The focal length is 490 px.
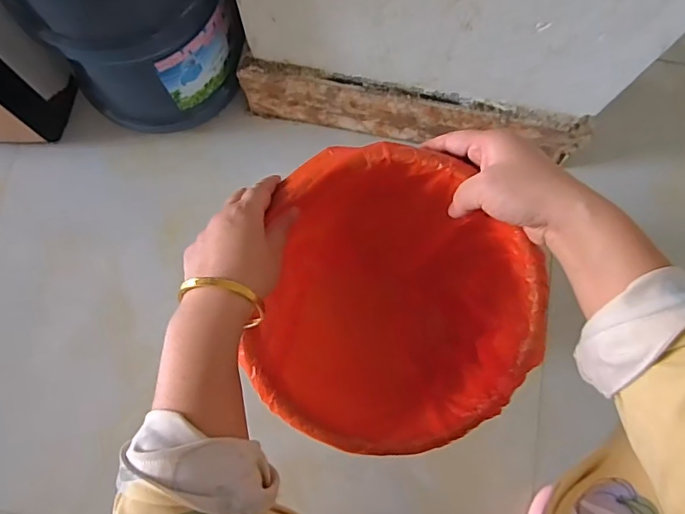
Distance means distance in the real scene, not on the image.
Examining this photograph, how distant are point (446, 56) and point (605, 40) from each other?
16.2cm

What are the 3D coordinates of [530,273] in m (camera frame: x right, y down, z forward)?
(0.145, 0.012, 0.378)

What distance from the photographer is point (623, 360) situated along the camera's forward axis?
29.9 cm

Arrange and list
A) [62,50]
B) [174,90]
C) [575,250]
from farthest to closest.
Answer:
[174,90] > [62,50] > [575,250]

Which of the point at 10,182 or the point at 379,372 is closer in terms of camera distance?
the point at 379,372

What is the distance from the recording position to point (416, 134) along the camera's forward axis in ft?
2.357

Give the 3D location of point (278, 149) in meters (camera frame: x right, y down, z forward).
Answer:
(-0.096, -0.160, 0.722)

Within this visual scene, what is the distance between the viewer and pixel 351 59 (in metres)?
0.602

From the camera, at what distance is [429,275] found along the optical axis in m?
0.571

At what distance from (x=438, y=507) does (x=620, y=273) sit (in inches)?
18.42

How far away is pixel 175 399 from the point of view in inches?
11.80

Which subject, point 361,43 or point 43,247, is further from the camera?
point 43,247

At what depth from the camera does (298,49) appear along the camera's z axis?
60.8 cm

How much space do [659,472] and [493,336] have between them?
0.540 ft

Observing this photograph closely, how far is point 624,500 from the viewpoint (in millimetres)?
333

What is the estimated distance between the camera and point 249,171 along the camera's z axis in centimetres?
70.1

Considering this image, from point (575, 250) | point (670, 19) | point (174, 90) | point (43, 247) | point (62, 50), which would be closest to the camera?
point (575, 250)

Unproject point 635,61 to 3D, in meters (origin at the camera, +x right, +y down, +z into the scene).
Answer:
(0.311, -0.207, 0.521)

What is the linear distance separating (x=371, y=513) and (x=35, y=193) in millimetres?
650

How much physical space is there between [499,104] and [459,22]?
158 millimetres

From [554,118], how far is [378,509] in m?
0.562

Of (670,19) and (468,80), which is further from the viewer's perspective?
(468,80)

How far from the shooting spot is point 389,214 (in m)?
0.559
